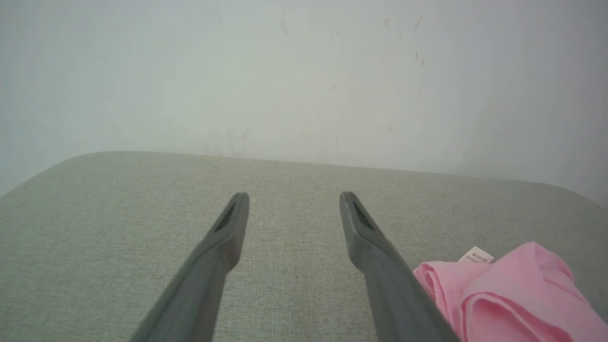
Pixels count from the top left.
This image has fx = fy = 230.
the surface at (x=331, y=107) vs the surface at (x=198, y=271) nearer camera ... The surface at (x=198, y=271).
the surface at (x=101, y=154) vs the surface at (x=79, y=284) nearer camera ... The surface at (x=79, y=284).
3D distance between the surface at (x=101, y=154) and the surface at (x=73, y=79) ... 238 mm.
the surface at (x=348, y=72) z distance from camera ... 500 mm.
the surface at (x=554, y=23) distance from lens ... 446 mm.
